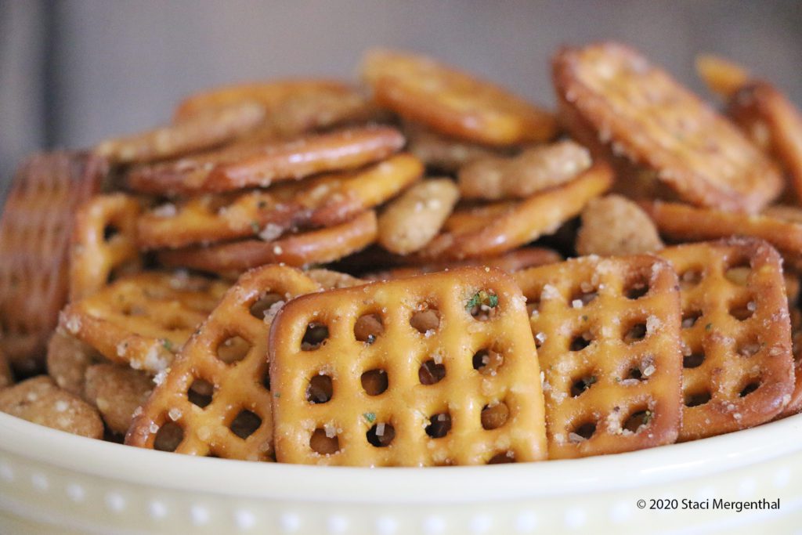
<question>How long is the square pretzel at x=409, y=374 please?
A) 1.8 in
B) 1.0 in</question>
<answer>B) 1.0 in</answer>
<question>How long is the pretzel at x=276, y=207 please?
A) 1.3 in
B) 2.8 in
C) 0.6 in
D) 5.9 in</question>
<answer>A) 1.3 in</answer>
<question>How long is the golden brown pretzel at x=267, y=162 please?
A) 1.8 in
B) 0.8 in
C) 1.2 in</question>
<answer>C) 1.2 in</answer>
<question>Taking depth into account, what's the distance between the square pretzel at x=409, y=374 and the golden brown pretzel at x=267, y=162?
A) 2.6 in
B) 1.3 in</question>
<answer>B) 1.3 in</answer>
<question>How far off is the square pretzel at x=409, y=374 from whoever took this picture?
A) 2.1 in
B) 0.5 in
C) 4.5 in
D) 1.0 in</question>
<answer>C) 4.5 in</answer>
